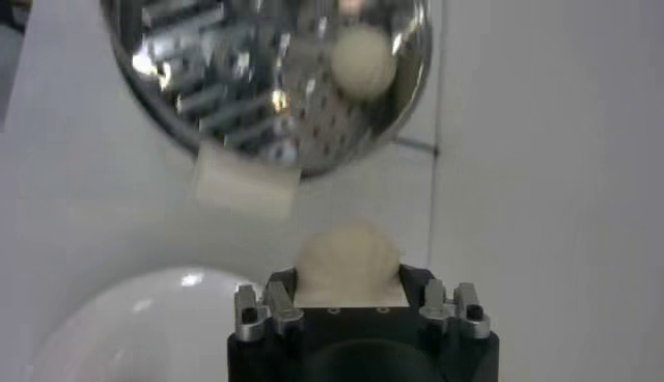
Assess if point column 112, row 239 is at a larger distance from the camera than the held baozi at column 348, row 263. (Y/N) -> Y.
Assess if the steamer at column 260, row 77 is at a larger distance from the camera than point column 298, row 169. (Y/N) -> Y.
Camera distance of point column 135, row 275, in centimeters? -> Roughly 41.9 centimeters.
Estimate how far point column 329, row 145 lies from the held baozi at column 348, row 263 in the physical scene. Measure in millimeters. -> Roughly 188 millimeters.
